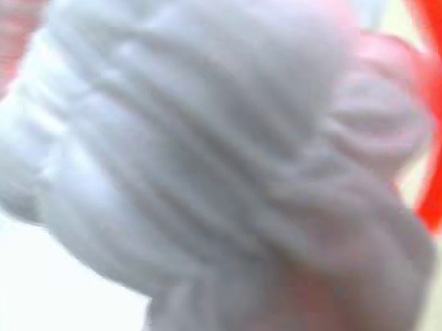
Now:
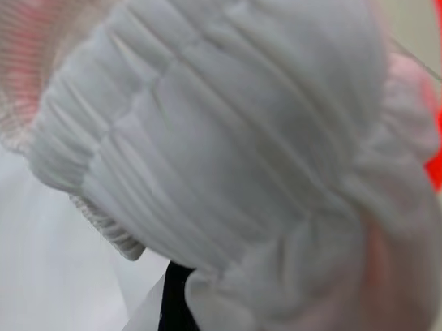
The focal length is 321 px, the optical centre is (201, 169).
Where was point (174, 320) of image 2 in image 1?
on the gripper
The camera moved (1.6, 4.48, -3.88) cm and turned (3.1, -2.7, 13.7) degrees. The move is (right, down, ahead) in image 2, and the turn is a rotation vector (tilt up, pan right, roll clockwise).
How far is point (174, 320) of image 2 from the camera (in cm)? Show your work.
Match in image 1: it moves with the camera, so can't triangulate
Depth ~ 6.7 cm
